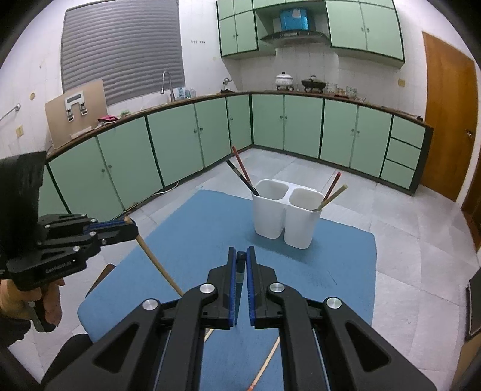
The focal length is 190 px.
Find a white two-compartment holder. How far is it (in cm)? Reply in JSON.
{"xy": [286, 205], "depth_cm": 34.8}
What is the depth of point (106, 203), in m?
1.189
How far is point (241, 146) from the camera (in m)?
2.272
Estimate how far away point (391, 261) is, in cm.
82.1
